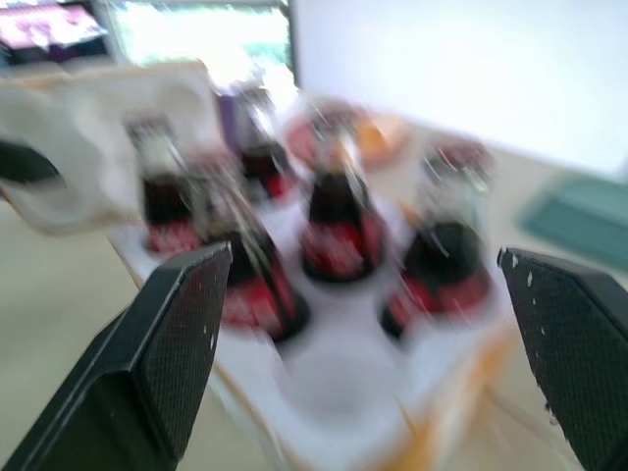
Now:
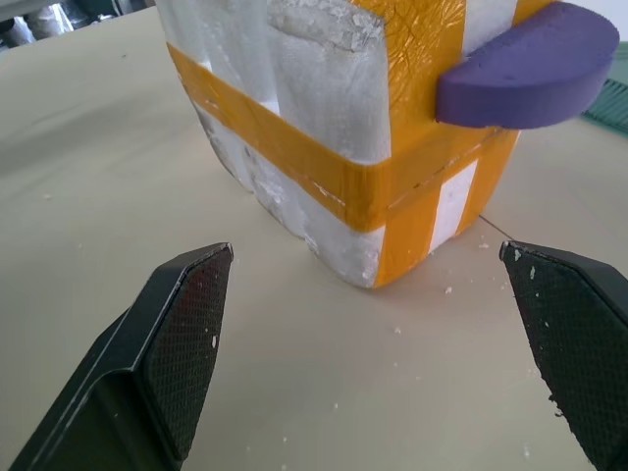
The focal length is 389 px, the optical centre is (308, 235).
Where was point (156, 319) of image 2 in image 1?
on the gripper
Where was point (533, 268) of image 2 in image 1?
on the gripper
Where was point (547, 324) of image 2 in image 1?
on the gripper
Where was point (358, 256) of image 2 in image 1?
out of view
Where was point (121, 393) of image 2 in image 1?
on the gripper
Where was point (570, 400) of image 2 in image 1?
on the gripper
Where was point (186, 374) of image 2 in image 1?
on the gripper
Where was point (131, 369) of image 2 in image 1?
on the gripper
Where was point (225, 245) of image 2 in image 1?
on the gripper
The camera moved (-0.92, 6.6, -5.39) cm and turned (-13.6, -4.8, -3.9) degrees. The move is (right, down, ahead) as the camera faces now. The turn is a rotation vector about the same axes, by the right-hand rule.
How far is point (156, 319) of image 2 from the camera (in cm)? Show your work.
In image 1: it moves with the camera, so can't triangulate
Depth ≈ 6.4 cm
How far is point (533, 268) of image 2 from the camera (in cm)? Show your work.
In image 1: it moves with the camera, so can't triangulate
Depth ≈ 8.8 cm
